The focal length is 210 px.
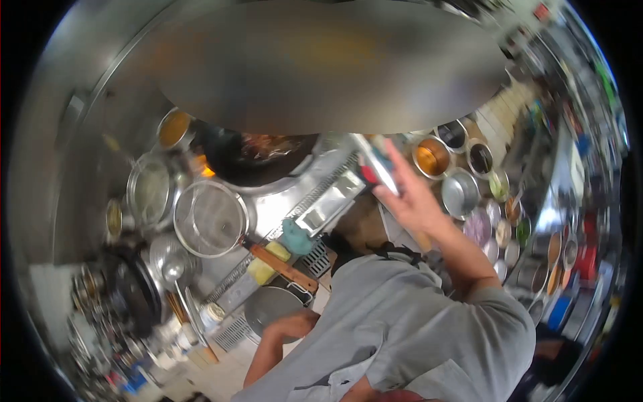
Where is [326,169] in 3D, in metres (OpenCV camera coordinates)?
(0.020, -0.126, 0.817)

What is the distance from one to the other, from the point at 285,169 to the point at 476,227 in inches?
29.49

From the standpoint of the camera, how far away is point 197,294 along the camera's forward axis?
74.0cm

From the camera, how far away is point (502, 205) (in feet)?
2.018

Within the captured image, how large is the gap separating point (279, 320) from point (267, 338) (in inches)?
2.12

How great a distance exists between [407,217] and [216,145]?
0.656m

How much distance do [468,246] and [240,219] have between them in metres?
0.673

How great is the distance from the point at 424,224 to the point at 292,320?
0.342 meters

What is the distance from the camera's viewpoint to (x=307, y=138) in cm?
64.7

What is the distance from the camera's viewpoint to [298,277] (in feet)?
1.965

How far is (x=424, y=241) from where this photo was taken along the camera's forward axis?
358 mm

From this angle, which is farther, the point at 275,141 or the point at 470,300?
the point at 275,141

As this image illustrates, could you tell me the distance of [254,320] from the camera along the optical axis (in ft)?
2.799

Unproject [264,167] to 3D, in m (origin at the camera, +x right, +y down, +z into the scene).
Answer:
(-0.166, -0.096, 0.578)

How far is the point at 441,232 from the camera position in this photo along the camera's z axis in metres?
0.306

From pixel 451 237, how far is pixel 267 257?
531 mm

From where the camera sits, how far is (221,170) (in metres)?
0.658

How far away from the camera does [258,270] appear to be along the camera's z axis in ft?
2.137

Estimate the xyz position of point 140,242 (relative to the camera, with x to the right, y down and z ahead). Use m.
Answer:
(-0.904, 0.210, 0.717)

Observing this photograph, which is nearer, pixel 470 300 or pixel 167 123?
pixel 470 300
